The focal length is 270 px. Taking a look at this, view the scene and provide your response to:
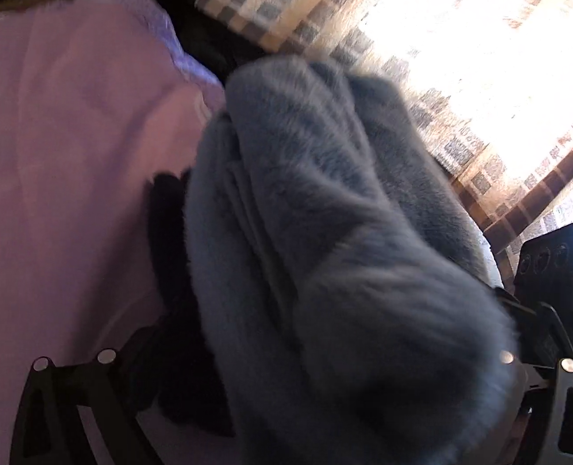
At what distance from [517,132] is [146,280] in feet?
1.774

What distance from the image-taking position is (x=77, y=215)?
0.454ft

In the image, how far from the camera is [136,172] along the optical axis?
0.185 meters

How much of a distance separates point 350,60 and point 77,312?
1.585 feet

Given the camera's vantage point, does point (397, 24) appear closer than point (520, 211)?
No

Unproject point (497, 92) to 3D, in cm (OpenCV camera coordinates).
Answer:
(31.1, -20.8, 27.4)

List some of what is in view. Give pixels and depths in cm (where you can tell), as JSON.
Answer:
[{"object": "checked curtain", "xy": [461, 66], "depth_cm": 29.2}, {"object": "blue-grey fleece garment", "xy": [328, 243]}, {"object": "pink sheet", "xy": [63, 154]}, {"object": "dark garment", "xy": [174, 287], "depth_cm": 15.7}]

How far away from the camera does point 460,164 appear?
324 millimetres

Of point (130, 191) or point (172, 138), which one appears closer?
point (130, 191)

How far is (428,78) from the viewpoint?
329 mm

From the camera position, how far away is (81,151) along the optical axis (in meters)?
0.166

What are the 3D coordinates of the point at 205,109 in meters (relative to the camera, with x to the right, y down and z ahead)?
(-0.101, -0.148, 0.298)

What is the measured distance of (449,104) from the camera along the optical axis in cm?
31.6

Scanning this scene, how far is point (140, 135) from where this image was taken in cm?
20.9

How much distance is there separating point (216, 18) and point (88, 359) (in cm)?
53.0

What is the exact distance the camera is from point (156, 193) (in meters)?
0.184

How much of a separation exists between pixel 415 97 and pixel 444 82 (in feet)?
0.181

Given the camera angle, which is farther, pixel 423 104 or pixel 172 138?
pixel 423 104
